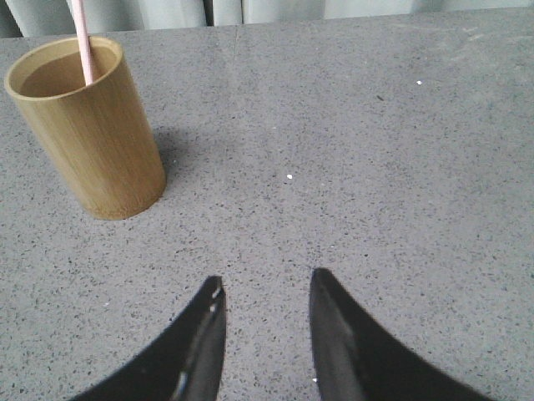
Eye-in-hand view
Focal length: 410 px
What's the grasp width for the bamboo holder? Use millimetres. 78 mm
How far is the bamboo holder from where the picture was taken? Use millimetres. 284 mm
